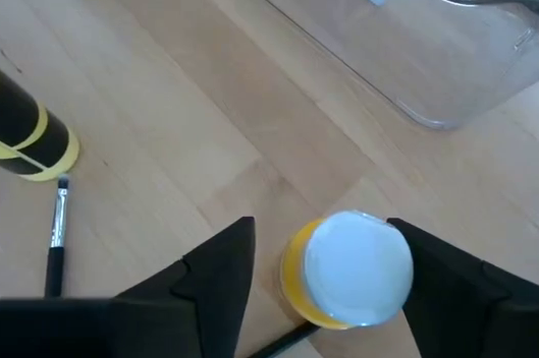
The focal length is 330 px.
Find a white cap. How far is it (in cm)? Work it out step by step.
Position in the image: (357, 257)
Endpoints: (358, 212), (358, 324)
Apparent size = 324 - 212 = 112 px
Real size ≈ 2.6 cm
Distance = focal length * real size / apparent size = 330 * 2.6 / 112 = 7.7 cm
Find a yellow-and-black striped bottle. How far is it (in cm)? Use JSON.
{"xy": [19, 137], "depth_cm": 13.9}
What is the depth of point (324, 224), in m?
0.08
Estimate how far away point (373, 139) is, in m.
0.20
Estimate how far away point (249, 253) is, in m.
0.09
